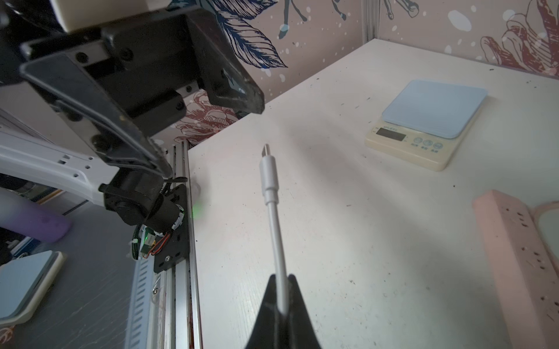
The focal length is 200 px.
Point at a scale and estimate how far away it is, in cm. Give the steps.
Pixel: (420, 131)
Endpoints: (395, 98), (461, 139)
Size in pixels = √((461 − 395)² + (139 − 98)²) = 78 px
Physical size ≈ 13.3 cm
Distance = focal length × physical size ÷ size in pixels = 200 × 13.3 ÷ 78 = 34.1 cm
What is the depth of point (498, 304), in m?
0.206
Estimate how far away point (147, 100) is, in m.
0.153
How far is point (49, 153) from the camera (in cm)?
29.8
